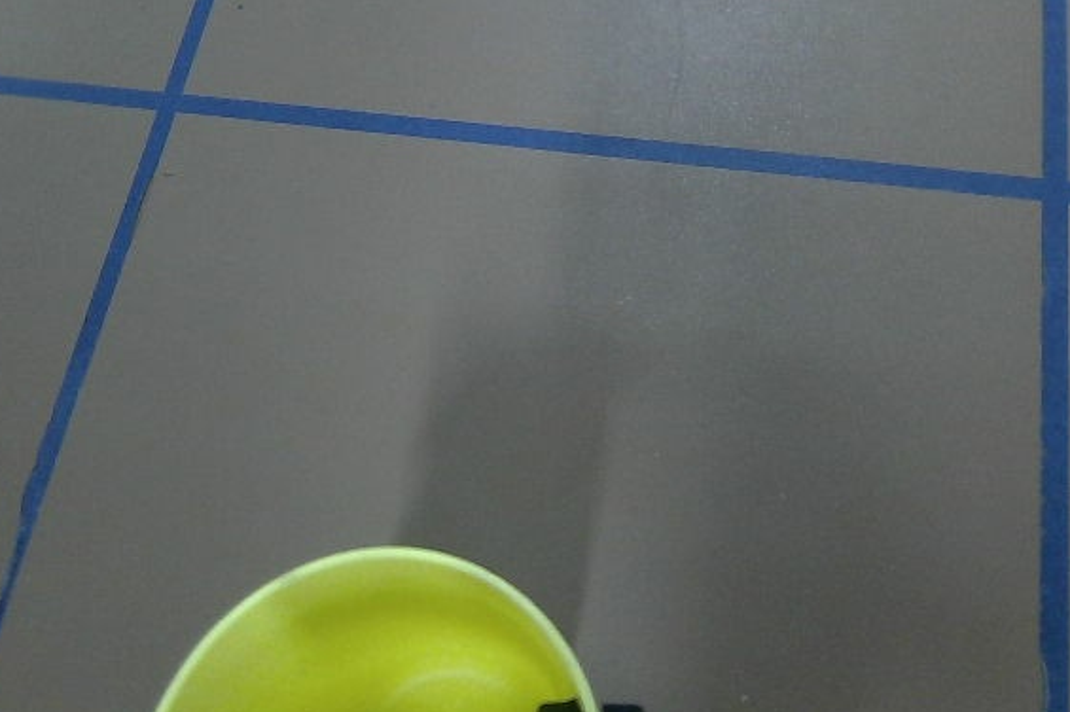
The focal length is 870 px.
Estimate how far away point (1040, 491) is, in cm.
32.6
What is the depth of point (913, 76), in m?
0.39
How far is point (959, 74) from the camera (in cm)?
38.2
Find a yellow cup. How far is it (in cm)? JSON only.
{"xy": [389, 642], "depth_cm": 22.1}
